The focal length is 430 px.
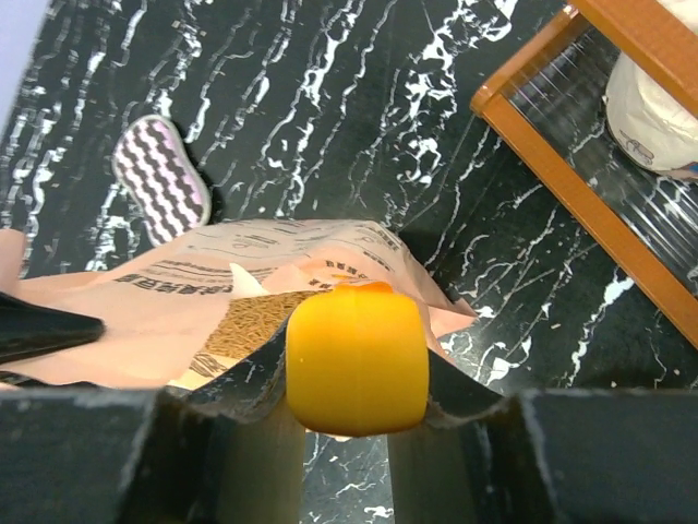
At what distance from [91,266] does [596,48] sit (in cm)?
57.0

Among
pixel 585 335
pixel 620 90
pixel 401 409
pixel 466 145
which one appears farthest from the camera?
pixel 466 145

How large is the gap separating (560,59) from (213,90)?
13.24 inches

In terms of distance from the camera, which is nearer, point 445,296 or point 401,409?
point 401,409

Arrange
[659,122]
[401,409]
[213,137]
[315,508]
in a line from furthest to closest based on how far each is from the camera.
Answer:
[213,137], [315,508], [659,122], [401,409]

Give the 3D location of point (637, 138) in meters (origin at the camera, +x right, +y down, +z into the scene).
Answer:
(0.174, -0.079, 0.259)

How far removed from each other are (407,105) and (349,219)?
0.377ft

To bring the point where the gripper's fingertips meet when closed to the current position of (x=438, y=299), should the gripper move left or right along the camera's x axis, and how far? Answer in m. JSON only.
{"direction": "right", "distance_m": 0.074}

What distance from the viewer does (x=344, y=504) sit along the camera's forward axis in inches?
16.04

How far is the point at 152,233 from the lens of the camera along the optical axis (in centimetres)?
46.5

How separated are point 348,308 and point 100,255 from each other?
53.2 cm

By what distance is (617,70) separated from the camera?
254 millimetres

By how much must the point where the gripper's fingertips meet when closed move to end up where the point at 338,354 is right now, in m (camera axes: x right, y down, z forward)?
(-0.001, -0.005, -0.077)

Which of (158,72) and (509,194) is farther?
(158,72)

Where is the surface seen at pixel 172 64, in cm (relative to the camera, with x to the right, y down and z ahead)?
(-20.1, -22.5, 47.2)

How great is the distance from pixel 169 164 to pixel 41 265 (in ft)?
0.83

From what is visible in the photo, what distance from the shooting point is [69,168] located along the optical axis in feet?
1.74

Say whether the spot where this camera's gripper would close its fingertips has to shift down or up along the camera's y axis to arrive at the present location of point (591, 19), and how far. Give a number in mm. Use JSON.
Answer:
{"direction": "up", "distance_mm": 134}

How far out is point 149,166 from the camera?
45.9 centimetres

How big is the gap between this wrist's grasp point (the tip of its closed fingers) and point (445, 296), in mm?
237

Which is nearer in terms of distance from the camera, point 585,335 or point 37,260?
point 585,335

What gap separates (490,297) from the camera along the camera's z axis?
359 mm

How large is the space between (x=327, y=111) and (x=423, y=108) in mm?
93

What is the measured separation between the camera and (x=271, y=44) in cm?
42.9

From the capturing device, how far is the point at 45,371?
0.497 ft

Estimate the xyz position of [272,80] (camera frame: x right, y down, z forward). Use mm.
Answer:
(-82, -188, 429)

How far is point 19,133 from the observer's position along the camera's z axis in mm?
561
